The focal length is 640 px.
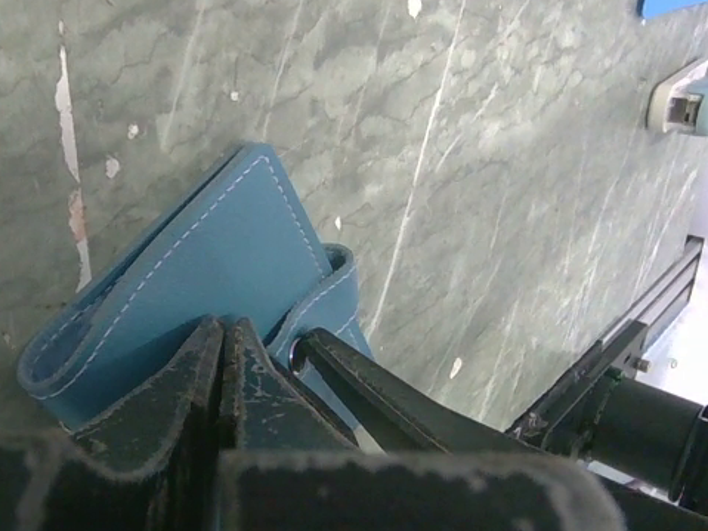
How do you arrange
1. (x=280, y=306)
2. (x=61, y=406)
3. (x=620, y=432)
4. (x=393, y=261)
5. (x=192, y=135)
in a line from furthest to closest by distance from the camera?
(x=620, y=432) → (x=393, y=261) → (x=280, y=306) → (x=192, y=135) → (x=61, y=406)

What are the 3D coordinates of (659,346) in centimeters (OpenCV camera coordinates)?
(28.9, 7.8, 66.6)

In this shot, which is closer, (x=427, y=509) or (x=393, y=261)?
(x=427, y=509)

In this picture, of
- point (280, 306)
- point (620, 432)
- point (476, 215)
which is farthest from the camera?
point (620, 432)

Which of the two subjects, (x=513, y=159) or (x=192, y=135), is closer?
(x=192, y=135)

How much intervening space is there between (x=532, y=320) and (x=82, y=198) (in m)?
0.281

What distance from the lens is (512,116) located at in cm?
26.8

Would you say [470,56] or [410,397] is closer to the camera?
[410,397]

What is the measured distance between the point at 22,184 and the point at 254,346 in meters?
0.053

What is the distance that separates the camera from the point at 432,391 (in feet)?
0.927

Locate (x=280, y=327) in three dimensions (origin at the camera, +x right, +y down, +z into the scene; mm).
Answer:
(-19, 16, 163)

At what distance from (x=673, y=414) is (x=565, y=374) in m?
0.071

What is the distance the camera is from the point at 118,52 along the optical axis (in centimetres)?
11.9

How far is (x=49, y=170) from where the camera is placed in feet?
0.375

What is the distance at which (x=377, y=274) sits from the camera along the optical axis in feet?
0.719

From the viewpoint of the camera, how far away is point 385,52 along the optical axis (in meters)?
0.189

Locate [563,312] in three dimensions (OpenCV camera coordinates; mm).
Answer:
(121, 27, 398)

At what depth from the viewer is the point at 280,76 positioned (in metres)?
0.157

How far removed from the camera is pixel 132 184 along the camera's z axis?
0.427 ft

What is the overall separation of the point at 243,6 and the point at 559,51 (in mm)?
188

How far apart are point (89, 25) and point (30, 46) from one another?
1.3 centimetres

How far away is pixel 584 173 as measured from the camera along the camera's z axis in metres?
0.359

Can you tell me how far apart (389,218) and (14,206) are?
0.425 feet
